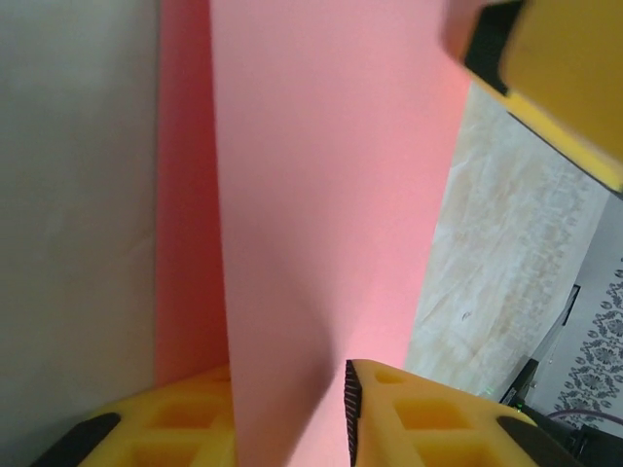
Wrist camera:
Depth to the paper at x=330, y=195, please. Answer in cm.
Approx. 8.5 centimeters.
please estimate depth for the surface at x=111, y=446
Answer in cm.
Approx. 5.6 centimeters.
Estimate how far from the lens the surface at x=218, y=243 is. Answer in cm.
Approx. 7.1 centimeters.
What's the additional depth of the surface at x=536, y=321 compared with the surface at x=200, y=224? Answer in cm.
Approx. 33.2 centimeters.
What depth would a depth sensor at the camera report for the surface at x=486, y=229? Answer in cm.
Approx. 18.2 centimeters.
If you stretched a string from the surface at x=419, y=435 straight to the paper at x=330, y=195, how long would it be? Answer in cm.
Approx. 4.9 centimeters.
In the actual world, the surface at x=111, y=446 is how far from the surface at x=486, y=229? Answer in cm.
Approx. 17.4 centimeters.
Looking at this photo, what's the depth of the surface at x=419, y=435? Answer in cm.
Approx. 5.9 centimeters.
